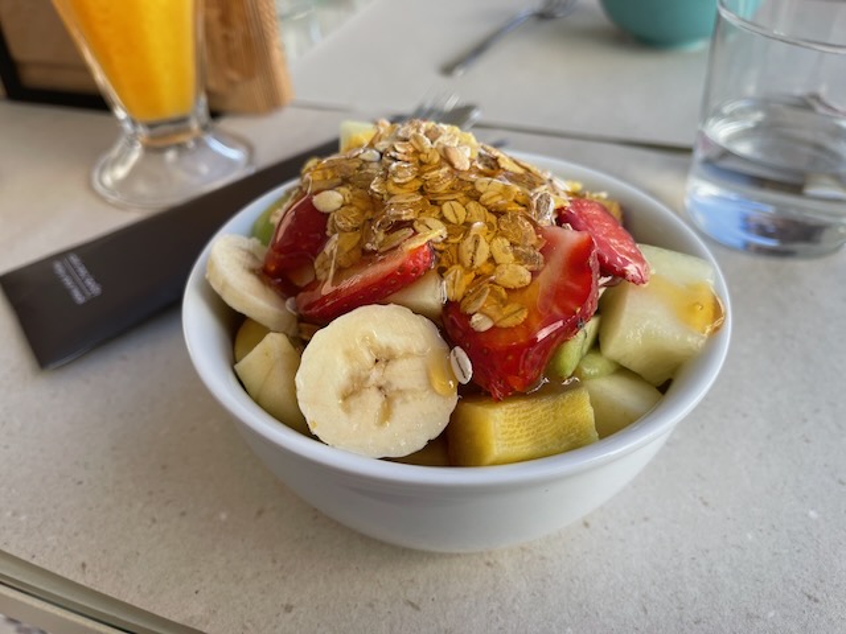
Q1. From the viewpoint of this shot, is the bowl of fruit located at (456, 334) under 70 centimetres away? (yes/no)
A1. Yes.

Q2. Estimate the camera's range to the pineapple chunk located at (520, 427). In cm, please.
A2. 27

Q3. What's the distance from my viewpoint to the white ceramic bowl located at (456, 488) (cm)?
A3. 26

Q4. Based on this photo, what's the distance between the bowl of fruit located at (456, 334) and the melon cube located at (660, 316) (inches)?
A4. 2

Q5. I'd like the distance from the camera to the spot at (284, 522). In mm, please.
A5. 315

